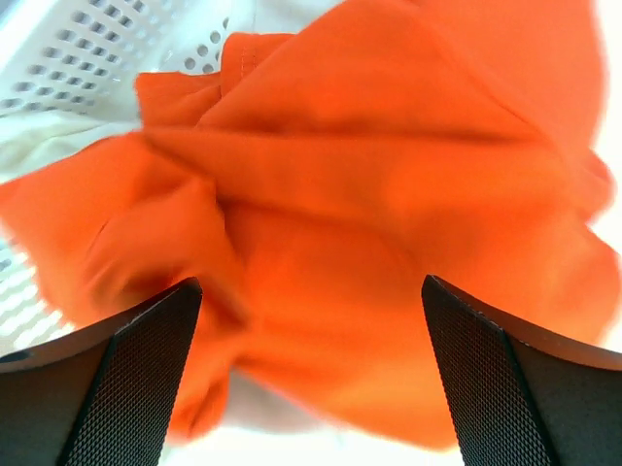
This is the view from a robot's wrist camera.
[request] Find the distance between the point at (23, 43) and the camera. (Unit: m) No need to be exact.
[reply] 0.17 meters.
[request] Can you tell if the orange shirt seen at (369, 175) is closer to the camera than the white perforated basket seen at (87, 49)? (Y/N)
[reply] Y.
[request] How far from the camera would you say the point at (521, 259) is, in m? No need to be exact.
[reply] 0.16 meters.
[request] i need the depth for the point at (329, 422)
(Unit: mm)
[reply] 211 millimeters.
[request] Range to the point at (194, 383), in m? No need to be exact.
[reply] 0.17 meters.
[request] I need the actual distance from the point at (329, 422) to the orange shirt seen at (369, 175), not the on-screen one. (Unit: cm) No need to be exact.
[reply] 14 centimeters.
